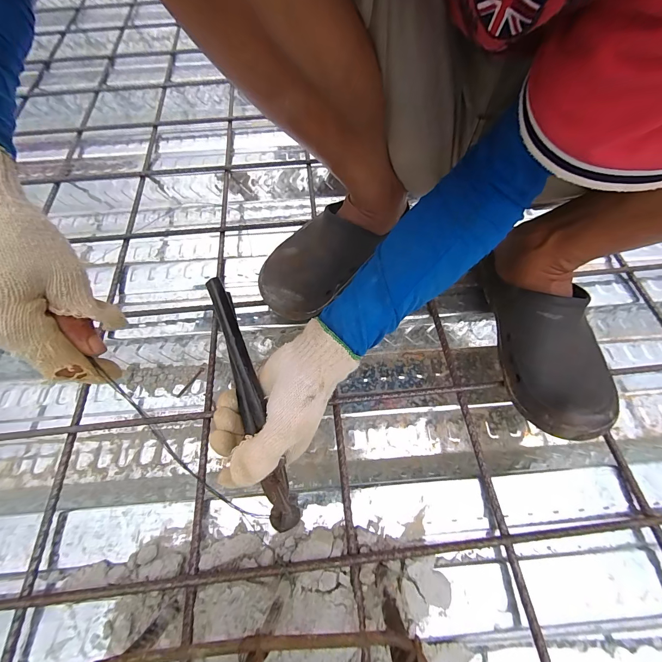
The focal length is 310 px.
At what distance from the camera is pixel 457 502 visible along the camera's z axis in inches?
12.81

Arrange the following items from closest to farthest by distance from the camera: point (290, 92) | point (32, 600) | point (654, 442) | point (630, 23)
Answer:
1. point (630, 23)
2. point (290, 92)
3. point (32, 600)
4. point (654, 442)

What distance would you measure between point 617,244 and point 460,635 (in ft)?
1.246

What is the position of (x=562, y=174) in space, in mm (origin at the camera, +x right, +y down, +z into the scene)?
(158, -107, 213)

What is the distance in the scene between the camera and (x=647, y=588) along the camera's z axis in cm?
29.3

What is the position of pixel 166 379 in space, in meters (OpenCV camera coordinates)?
(-0.235, 0.069, 0.444)

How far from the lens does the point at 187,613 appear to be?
0.275 meters

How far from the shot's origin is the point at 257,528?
317mm

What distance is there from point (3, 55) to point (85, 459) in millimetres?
411

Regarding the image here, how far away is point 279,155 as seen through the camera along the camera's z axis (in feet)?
2.006

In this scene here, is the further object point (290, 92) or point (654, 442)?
point (654, 442)

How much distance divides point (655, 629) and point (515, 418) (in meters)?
0.230

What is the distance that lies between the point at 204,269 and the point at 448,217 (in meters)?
0.352

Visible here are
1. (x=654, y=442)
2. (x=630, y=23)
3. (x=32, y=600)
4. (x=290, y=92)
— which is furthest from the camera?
(x=654, y=442)

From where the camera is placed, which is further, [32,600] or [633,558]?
[633,558]

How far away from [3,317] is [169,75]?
2.602 ft

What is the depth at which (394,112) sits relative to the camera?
272 mm

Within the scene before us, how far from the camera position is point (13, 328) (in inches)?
7.70

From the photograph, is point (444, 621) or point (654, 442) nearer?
point (444, 621)

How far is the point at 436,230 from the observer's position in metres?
0.281

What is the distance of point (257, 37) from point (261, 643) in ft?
1.175

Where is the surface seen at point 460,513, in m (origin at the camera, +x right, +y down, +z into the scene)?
(0.134, 0.188, 0.322)

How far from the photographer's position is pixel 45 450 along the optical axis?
1.322ft
